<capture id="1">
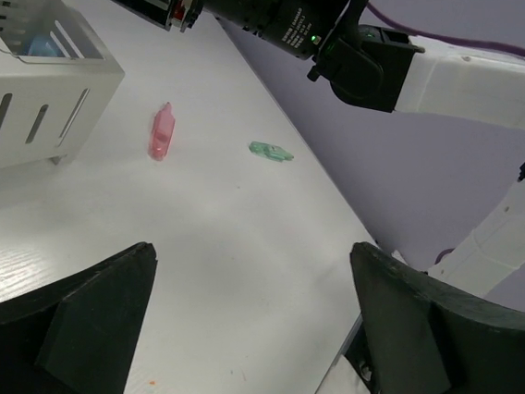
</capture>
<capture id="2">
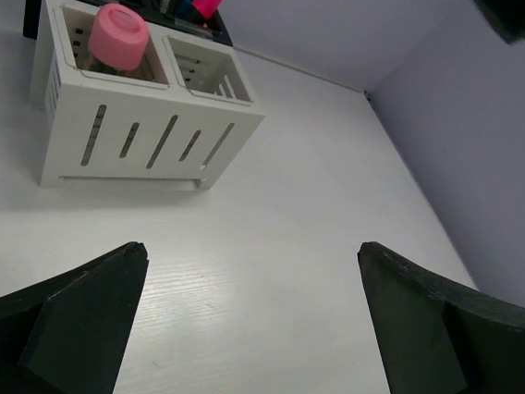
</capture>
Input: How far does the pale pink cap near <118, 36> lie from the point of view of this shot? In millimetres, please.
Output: About 286 millimeters
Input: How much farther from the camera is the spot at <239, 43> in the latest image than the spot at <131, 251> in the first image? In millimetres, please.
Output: 590 millimeters
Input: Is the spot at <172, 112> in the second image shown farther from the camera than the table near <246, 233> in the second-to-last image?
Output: Nope
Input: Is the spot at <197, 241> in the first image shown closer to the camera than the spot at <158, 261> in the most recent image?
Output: Nope
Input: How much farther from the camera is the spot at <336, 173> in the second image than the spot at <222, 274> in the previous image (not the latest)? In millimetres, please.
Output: 195 millimeters
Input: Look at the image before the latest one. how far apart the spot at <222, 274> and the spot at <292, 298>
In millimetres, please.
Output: About 118 millimeters
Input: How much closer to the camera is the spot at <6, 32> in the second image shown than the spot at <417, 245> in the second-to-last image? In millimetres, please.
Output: 387 millimeters
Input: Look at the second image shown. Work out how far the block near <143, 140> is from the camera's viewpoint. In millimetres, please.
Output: About 335 millimeters
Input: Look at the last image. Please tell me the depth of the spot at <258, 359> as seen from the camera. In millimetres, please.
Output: About 358 millimeters
